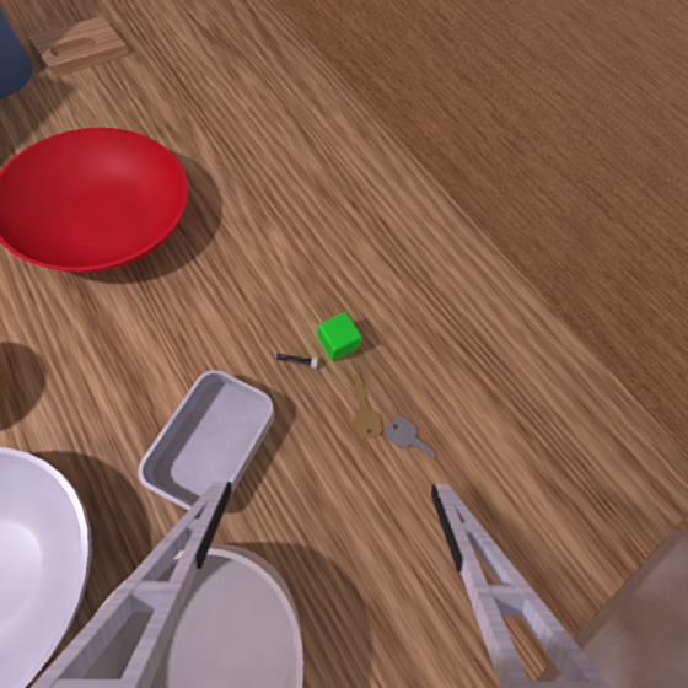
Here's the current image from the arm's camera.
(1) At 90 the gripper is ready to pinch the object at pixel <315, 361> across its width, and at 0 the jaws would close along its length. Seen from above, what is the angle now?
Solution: About 7 degrees
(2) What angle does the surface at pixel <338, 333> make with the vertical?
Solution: About 90 degrees
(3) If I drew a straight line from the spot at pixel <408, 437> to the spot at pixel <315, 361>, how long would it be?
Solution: About 0.092 metres
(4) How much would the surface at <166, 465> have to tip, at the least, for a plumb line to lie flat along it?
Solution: About 89 degrees
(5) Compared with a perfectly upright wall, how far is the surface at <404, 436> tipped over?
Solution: About 90 degrees
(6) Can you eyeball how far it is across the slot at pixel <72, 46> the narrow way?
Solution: About 0.019 metres
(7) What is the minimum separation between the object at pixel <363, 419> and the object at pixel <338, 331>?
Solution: About 0.018 metres
